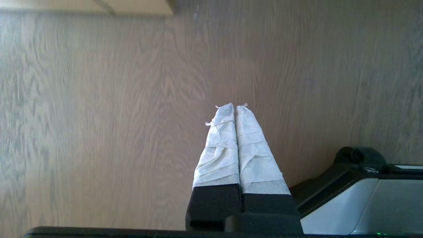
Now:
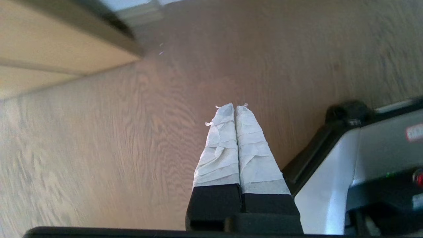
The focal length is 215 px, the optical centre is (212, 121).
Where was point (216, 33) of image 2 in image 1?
[256, 14]
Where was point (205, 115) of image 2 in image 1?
[218, 92]
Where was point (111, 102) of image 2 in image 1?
[129, 49]
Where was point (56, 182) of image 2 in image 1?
[47, 112]
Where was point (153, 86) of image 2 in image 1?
[176, 46]
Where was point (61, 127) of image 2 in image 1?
[70, 58]
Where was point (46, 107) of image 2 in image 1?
[62, 34]
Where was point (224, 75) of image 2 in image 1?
[250, 59]
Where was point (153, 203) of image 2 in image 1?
[137, 165]
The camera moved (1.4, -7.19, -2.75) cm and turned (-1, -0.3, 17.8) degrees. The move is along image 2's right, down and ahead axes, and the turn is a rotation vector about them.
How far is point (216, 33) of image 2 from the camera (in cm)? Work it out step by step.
Same point in image 1: (256, 14)
Lens distortion: small
Corrected for the turn = (256, 14) rotated by (1, 0.3, -17.8) degrees = (222, 1)
Disparity in y = 1 − 33 = -32 px
Pixels from centre = 1 − 121 = -120 px
Depth = (focal length × move down − pixels from centre × move ahead) ÷ disparity = (215 × (-7.19) − (-120) × (-2.75)) ÷ (-32) = (-1545.85 − 330) ÷ (-32) = -1875.85 ÷ (-32) = 58.6 cm
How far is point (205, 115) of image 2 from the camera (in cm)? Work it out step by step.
Same point in image 1: (218, 92)
Lens distortion: small
Corrected for the turn = (218, 92) rotated by (1, 0.3, -17.8) degrees = (209, 88)
Disparity in y = 88 − 115 = -27 px
Pixels from centre = 88 − 121 = -33 px
Depth = (focal length × move down − pixels from centre × move ahead) ÷ disparity = (215 × (-7.19) − (-33) × (-2.75)) ÷ (-27) = (-1545.85 − 90.75) ÷ (-27) = -1636.6 ÷ (-27) = 60.6 cm
